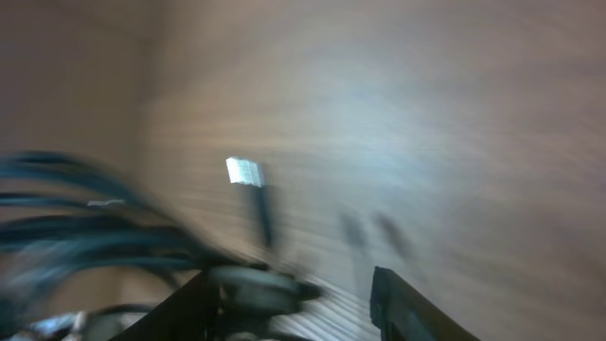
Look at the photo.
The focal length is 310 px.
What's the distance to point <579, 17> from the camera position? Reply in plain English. Point <579, 17> appears at a camera distance of 0.179 metres.
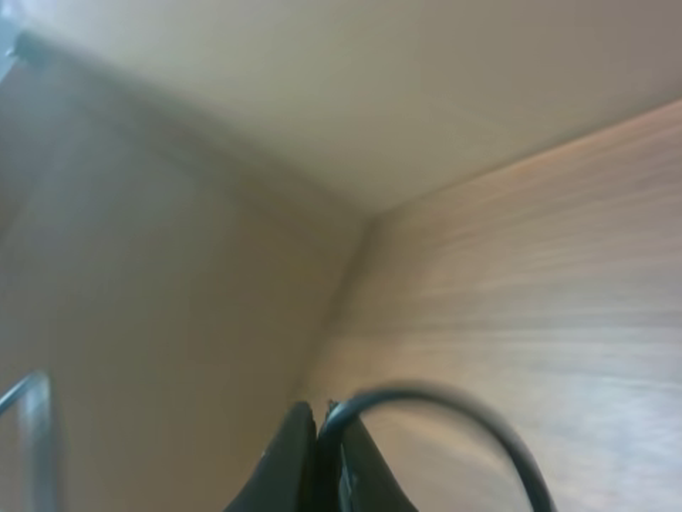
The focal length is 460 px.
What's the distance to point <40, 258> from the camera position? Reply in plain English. Point <40, 258> appears at a camera distance of 0.791 metres.
